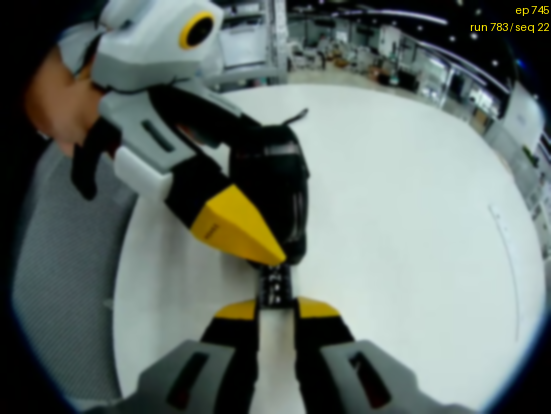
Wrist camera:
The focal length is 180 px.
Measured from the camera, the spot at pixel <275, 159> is 9.1 centimetres away.
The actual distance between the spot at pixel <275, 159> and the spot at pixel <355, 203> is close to 11.5 centimetres.
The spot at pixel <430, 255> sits 13.3 centimetres from the camera.
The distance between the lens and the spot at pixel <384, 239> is 14.8 centimetres.
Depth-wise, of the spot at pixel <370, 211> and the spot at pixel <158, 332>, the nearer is the spot at pixel <158, 332>.
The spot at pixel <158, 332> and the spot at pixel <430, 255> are 26.4 centimetres apart.
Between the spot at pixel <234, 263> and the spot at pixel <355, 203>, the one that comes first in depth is the spot at pixel <234, 263>.
